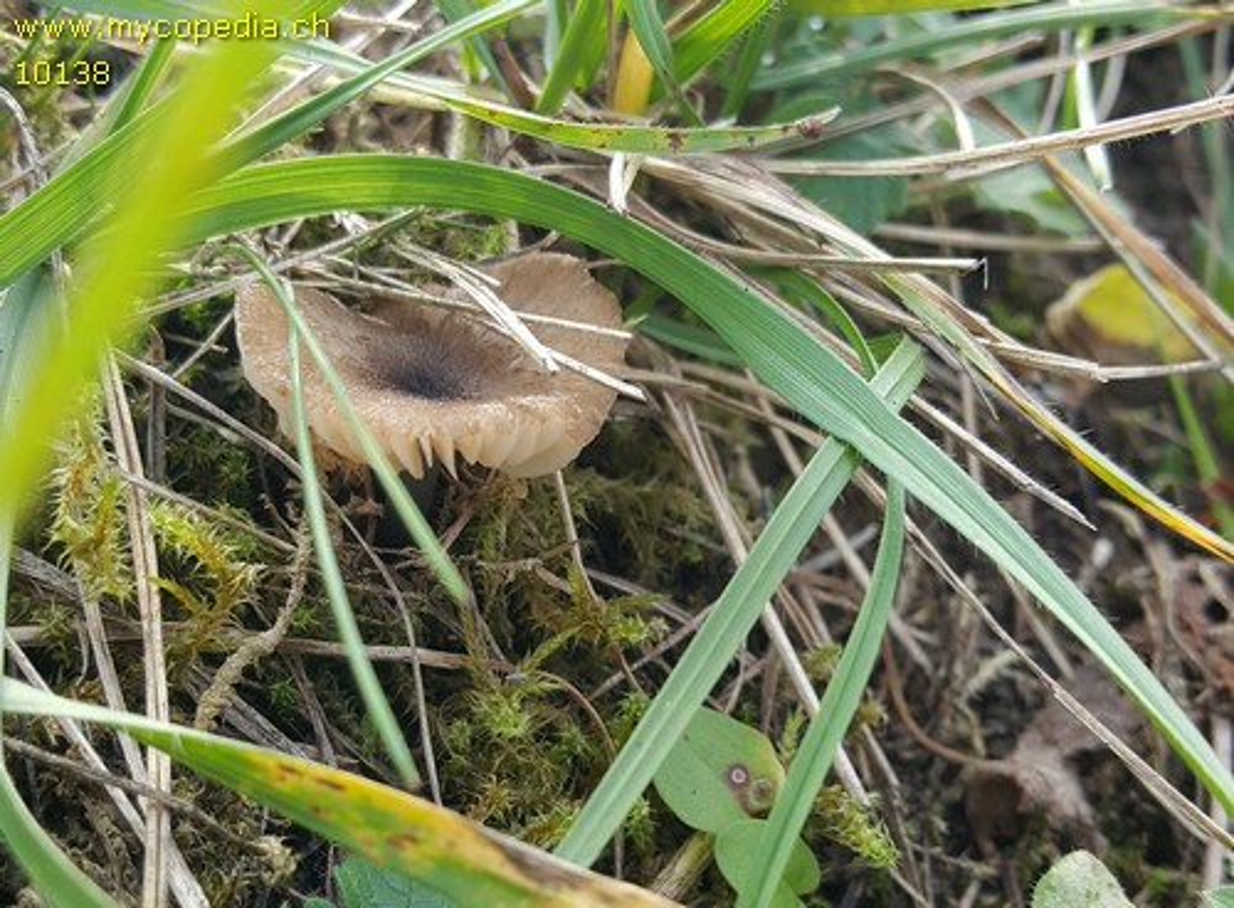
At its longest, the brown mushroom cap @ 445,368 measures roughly 1 inch.
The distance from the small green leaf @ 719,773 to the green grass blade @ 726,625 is 1 inch.
